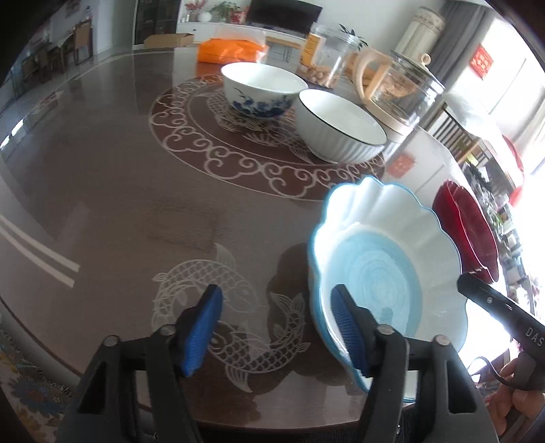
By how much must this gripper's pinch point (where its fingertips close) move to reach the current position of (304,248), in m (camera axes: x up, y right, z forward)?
(0.023, 0.024, 0.042)

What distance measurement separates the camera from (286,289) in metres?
0.15

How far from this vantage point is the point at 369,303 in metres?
0.15

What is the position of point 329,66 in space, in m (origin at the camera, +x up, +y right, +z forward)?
(0.380, 0.122, 0.349)

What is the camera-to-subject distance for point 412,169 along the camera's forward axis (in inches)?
12.53

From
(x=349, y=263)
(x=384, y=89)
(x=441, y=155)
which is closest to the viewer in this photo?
(x=349, y=263)

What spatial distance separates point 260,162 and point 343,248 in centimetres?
11.8

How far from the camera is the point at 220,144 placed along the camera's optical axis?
0.21m

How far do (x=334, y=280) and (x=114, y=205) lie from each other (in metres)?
0.19

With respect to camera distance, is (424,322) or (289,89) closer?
(424,322)

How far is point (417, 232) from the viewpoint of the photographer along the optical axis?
17.9 cm

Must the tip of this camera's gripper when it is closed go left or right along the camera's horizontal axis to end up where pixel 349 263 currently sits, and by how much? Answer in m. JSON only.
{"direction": "right", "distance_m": 0.061}

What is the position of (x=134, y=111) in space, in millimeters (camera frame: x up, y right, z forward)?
(170, -196, 204)

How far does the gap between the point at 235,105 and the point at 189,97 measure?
0.10 metres

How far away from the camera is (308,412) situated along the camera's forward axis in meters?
0.11

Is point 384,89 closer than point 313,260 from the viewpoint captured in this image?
No

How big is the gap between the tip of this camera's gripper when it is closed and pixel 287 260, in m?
0.04

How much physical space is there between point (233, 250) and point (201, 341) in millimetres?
84

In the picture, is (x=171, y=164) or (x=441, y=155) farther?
(x=441, y=155)

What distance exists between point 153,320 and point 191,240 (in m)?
0.07

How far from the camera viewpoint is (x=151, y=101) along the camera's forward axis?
0.22m

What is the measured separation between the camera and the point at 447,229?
0.21 metres

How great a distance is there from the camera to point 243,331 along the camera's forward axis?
0.13 meters

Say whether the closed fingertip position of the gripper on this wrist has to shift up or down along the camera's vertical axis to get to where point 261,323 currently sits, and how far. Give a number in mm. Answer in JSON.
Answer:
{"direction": "down", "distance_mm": 26}

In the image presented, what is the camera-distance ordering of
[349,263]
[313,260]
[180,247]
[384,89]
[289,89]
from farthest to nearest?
[384,89] → [289,89] → [349,263] → [180,247] → [313,260]

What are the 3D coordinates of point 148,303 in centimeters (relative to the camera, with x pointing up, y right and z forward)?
(-4.7, -8.7, 11.9)

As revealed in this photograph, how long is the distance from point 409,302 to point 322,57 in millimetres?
487
